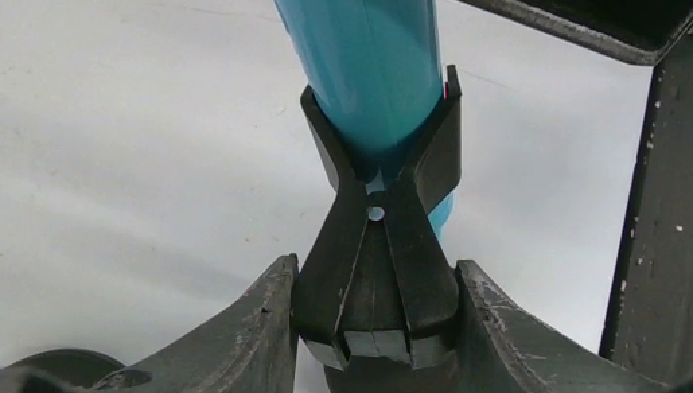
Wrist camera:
What is the depth value of the spot at 213,178?
A) 7.6 inches
B) 15.1 inches
-> B)
Checking: how far is the spot at 674,94 from my camera right now?
A) 15.8 inches
B) 27.0 inches
C) 5.4 inches
D) 9.2 inches
-> A)
Which is farther from the spot the photo was taken from, the spot at 365,236 or the spot at 50,245?
A) the spot at 50,245
B) the spot at 365,236
-> A)
How far away from the viewer does the spot at 34,280 sit?
A) 9.0 inches
B) 14.3 inches
-> B)
From this vantage point, how far off is the spot at 347,372?
A) 22.3 inches
B) 13.3 inches
-> B)
In this picture, how far from the camera is the spot at 53,140?
A) 15.3 inches
B) 24.9 inches
C) 66.5 inches
D) 40.7 inches
-> A)
